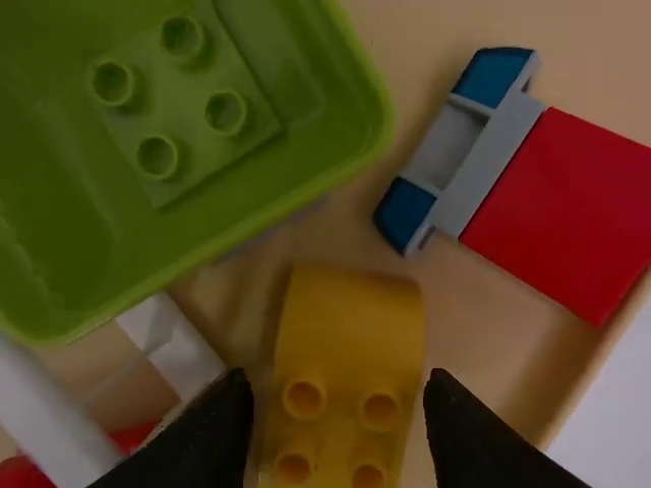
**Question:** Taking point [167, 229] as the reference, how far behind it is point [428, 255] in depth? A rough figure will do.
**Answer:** 2 centimeters.

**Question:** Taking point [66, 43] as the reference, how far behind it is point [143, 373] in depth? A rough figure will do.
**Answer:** 3 centimeters.

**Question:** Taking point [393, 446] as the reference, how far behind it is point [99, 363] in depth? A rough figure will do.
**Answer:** 3 centimeters.

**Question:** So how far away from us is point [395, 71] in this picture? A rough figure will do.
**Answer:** 10 centimeters.

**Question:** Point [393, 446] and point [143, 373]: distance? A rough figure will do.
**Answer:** 7 centimeters.

